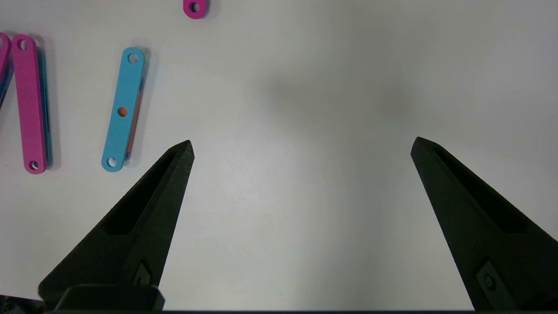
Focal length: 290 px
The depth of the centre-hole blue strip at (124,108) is 11 inches.
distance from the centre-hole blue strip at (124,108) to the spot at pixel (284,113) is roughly 6 inches
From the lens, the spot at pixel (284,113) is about 11 inches away.
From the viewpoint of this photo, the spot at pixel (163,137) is 11 inches away.
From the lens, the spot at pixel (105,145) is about 11 inches away.
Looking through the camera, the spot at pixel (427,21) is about 10 inches away.
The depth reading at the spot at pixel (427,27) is 10 inches.
